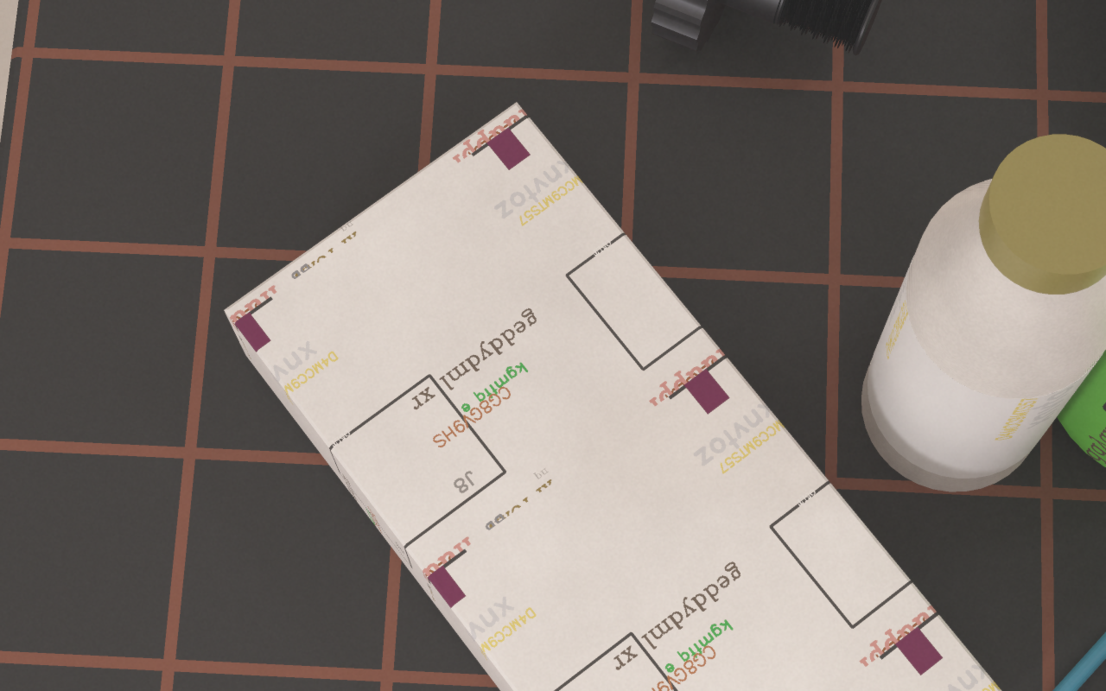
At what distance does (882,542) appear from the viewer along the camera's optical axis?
602 millimetres

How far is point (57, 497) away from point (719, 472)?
0.175 meters

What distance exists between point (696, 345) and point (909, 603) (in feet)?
0.267

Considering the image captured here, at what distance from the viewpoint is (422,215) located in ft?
1.923

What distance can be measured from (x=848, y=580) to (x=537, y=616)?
7.5 centimetres

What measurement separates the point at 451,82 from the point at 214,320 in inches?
3.64

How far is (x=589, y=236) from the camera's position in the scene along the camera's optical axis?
0.584 meters

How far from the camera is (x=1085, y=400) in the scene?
1.896ft

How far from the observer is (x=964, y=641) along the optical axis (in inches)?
23.38

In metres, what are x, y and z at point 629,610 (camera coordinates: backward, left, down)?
(-0.556, -0.018, 0.063)

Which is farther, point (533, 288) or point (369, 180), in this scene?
point (369, 180)

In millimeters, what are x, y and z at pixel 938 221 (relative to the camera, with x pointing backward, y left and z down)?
(-510, -84, -27)

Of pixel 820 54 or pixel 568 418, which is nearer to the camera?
pixel 568 418

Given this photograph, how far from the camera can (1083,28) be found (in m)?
0.643

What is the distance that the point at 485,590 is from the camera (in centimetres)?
55.8

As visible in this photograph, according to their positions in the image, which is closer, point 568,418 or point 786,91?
point 568,418

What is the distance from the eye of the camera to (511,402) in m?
0.572

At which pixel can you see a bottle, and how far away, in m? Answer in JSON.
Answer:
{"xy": [994, 320], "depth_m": 0.492}
